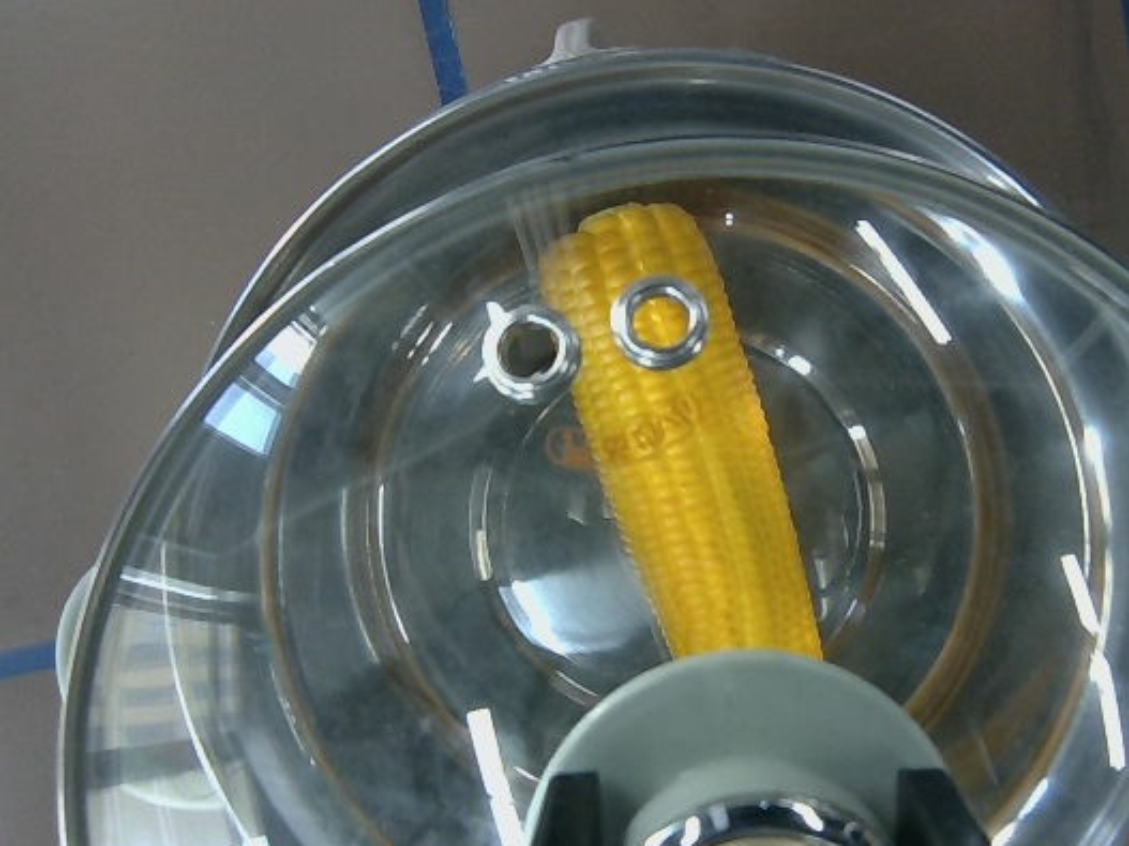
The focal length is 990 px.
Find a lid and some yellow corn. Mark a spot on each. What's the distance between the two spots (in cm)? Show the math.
Lid: at (365, 598), depth ≈ 26.7 cm
Yellow corn: at (680, 446), depth ≈ 25.6 cm
Gap across the image ≈ 9.4 cm
Depth gap = 26.7 − 25.6 = 1.1 cm
Total distance = √(gap across the image² + depth gap²) = √(9.4² + 1.1²) = 9.5 cm
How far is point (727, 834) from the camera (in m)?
0.135
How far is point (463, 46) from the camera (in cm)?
34.6
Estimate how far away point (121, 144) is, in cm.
34.7
